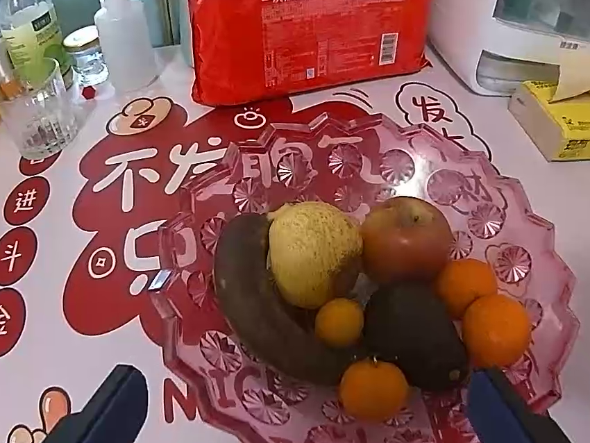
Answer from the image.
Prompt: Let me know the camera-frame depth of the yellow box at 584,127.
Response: Its depth is about 38.5 centimetres.

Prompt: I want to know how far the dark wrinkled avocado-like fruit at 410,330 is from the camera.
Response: Its depth is about 24.5 centimetres.

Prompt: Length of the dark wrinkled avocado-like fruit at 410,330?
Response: About 7.2 centimetres.

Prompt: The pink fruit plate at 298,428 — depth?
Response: Roughly 21.9 centimetres from the viewpoint.

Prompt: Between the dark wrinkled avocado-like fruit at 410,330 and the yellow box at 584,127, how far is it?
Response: Straight line: 34.2 centimetres.

